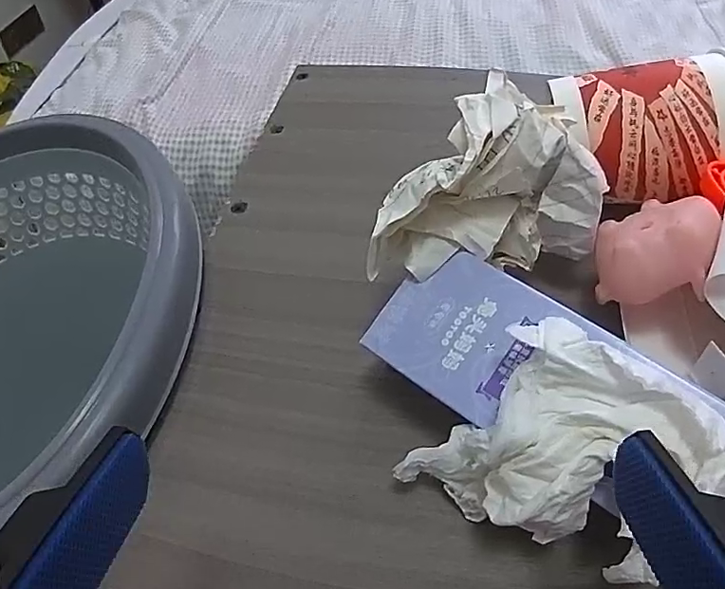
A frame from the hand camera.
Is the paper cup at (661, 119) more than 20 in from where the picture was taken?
nope

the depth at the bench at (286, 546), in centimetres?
17.6 cm from the camera.

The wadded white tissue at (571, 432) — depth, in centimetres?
Close to 13.7 cm.

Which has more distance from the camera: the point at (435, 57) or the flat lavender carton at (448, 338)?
That would be the point at (435, 57).

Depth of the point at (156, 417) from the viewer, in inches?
Roughly 8.0 in from the viewpoint.

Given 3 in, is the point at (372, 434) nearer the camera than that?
nope

